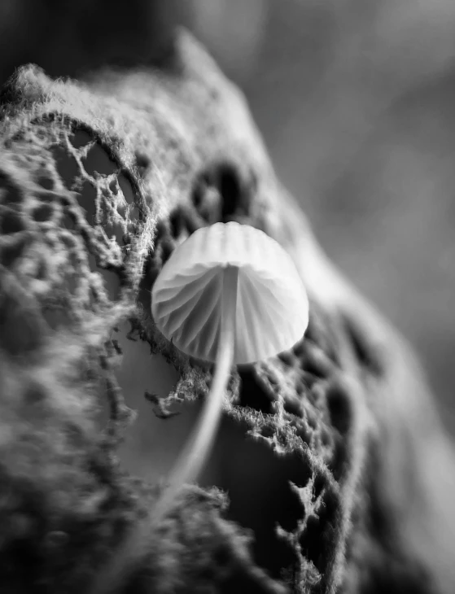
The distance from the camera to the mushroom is 2.9 cm.
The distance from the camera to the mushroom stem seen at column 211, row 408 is 2.9 cm.
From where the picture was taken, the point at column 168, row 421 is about 2.9 cm away.
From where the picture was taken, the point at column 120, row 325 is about 2.9 cm away.
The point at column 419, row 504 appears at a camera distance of 3.1 cm.
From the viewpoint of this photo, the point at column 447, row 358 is 3.2 cm away.
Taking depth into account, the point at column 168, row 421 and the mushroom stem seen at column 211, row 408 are 0.2 cm apart.
